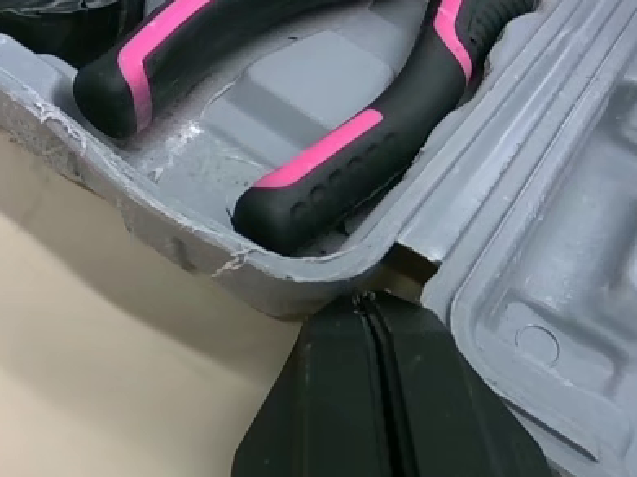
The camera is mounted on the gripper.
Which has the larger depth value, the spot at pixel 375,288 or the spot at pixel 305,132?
The spot at pixel 305,132.
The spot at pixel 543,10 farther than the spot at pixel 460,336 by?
5.6 cm.
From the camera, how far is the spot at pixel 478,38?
13.4 cm.
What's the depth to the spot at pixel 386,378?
7.4 cm.
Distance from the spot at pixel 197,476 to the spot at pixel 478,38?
10.1 cm.
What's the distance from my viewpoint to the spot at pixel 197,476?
9.7 cm.
